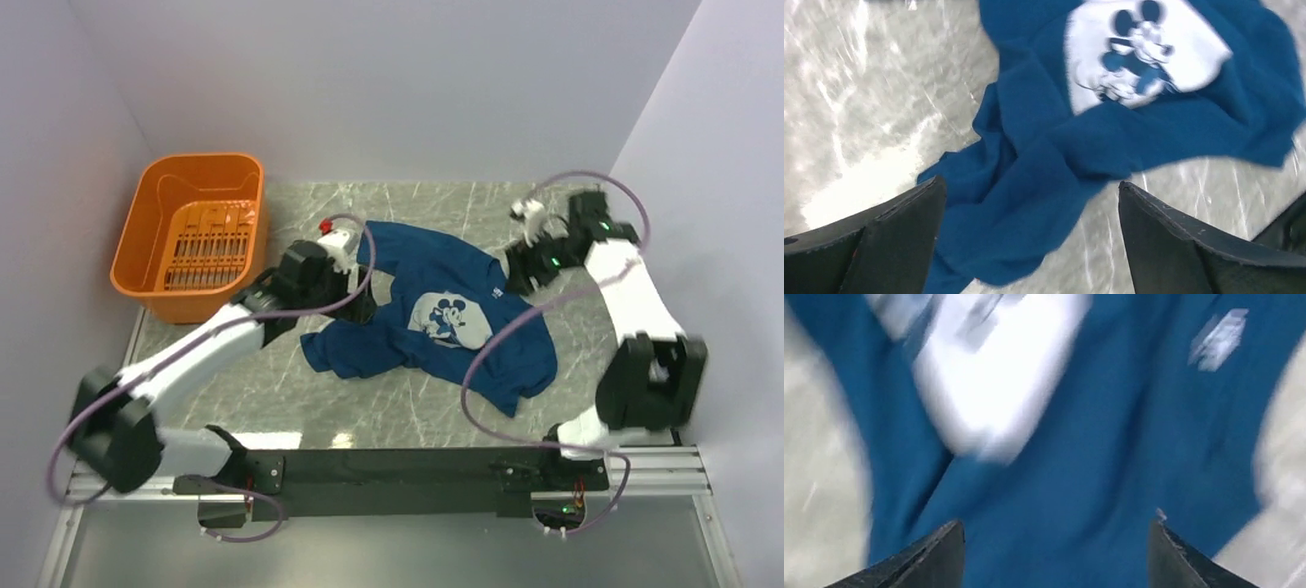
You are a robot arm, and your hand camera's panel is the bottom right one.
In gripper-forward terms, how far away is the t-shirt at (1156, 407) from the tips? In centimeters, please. 12.6 centimeters.
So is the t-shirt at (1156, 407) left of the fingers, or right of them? Right.
